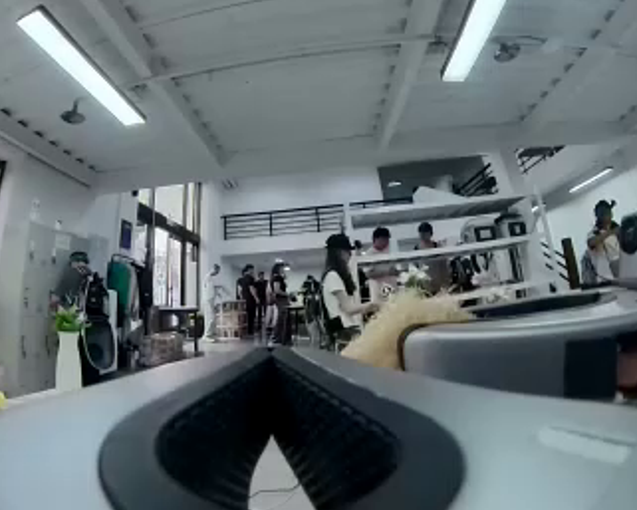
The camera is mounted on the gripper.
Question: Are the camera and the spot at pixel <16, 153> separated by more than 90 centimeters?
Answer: yep

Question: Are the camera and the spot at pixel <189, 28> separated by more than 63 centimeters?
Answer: yep

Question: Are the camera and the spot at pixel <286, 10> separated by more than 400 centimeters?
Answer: nope

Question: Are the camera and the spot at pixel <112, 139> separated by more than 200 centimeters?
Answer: yep

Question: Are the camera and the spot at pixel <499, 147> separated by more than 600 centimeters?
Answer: nope

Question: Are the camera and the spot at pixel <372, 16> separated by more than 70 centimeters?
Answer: yep

